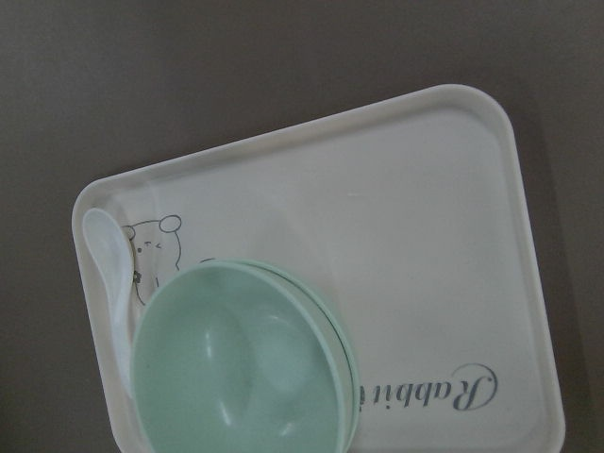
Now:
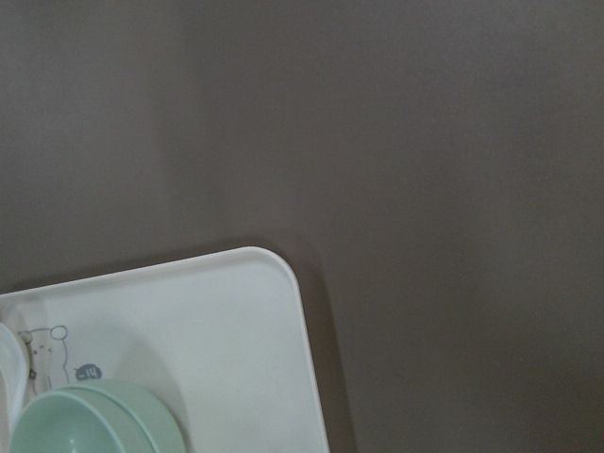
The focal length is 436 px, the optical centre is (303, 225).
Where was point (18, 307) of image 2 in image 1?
[117, 197]
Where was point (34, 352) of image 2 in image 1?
[138, 250]
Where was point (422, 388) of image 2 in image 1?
out of view
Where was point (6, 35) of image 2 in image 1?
out of view
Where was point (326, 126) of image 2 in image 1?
out of view
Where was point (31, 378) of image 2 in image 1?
[135, 281]
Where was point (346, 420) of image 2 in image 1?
[571, 305]
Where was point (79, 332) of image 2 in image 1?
[197, 221]
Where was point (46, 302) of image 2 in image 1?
[153, 188]
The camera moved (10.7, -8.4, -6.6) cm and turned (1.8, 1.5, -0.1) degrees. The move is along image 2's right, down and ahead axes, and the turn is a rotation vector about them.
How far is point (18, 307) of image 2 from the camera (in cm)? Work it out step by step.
Match in image 1: (117, 197)
Lens distortion: small
Corrected for the turn = (117, 197) rotated by (-1.8, -1.5, 0.1) degrees = (104, 210)
Parallax in y = 210 − 307 = -97 px
Pixels from centre = 210 − 225 = -15 px
Depth = (focal length × move down − pixels from centre × move ahead) / parallax = (436 × (-8.4) − (-15) × (-6.6)) / (-97) = (-3662.4 − 99) / (-97) = -3761.4 / (-97) = 38.8 cm
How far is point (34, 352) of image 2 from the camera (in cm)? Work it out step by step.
Match in image 1: (138, 250)
Lens distortion: small
Corrected for the turn = (138, 250) rotated by (-1.8, -1.5, 0.1) degrees = (124, 264)
Parallax in x = 124 − 34 = 90 px
Pixels from centre = 124 − 303 = -179 px
Depth = (focal length × move right − pixels from centre × move ahead) / parallax = (436 × 10.7 − (-179) × (-6.6)) / 90 = (4665.2 − 1181.4) / 90 = 3483.8 / 90 = 38.7 cm
